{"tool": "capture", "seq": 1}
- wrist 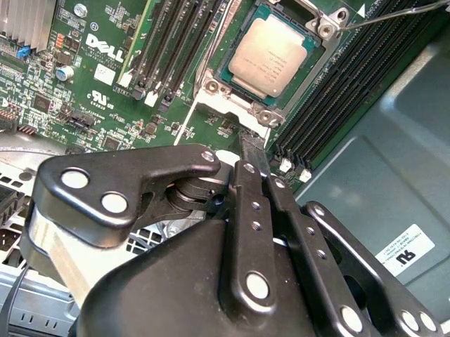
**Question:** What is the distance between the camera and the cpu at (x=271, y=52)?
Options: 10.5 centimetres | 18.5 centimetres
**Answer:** 18.5 centimetres

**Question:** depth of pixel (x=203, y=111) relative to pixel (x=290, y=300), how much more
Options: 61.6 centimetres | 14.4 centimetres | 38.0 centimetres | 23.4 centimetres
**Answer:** 14.4 centimetres

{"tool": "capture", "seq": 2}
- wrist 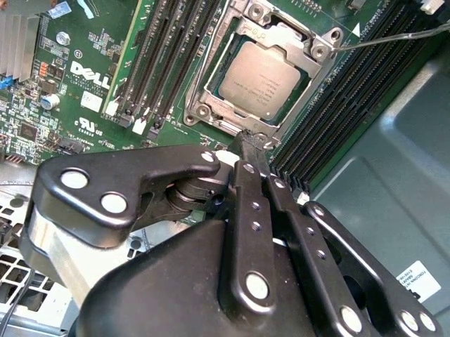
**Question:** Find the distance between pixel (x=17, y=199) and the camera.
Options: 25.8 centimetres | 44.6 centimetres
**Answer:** 25.8 centimetres

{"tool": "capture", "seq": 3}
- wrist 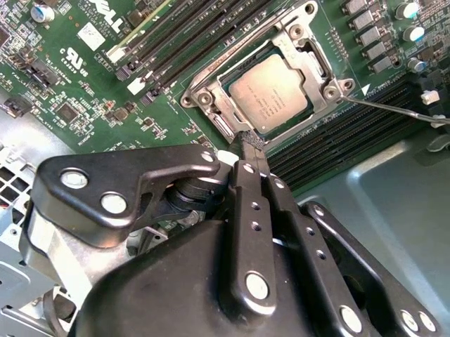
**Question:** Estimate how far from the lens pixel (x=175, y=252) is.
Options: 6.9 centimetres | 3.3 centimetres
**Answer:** 6.9 centimetres

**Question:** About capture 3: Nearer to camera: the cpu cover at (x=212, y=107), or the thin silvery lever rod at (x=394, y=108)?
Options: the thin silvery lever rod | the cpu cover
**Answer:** the thin silvery lever rod

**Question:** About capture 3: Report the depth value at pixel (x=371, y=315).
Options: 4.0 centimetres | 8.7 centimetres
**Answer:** 8.7 centimetres

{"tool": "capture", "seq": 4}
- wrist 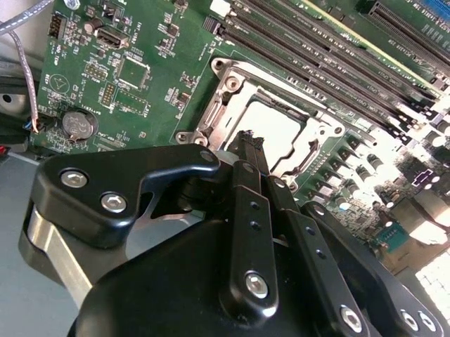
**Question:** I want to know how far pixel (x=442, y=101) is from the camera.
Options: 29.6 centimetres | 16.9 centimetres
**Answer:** 16.9 centimetres

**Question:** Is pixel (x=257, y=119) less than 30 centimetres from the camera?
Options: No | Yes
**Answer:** Yes

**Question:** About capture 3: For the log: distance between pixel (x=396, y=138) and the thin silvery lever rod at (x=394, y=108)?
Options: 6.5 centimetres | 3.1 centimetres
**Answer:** 6.5 centimetres

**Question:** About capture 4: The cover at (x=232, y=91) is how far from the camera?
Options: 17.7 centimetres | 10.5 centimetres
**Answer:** 17.7 centimetres

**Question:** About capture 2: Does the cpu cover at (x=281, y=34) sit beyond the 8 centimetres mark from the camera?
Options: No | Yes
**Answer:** Yes

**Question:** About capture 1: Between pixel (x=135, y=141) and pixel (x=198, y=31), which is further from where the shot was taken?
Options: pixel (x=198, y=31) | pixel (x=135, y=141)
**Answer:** pixel (x=135, y=141)

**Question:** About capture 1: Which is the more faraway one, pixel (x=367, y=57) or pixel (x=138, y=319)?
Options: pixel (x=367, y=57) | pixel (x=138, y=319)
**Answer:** pixel (x=367, y=57)

